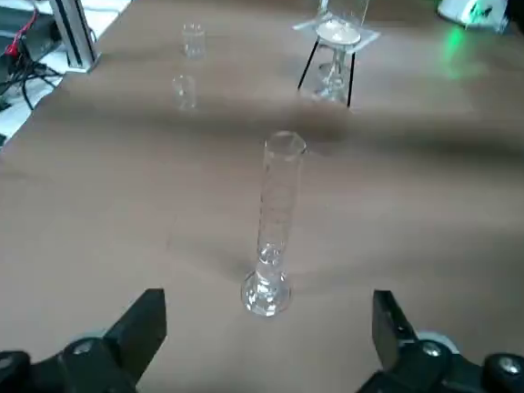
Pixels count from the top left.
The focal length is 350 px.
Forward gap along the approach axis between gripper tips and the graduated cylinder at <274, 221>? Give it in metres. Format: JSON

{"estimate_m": 0.171}

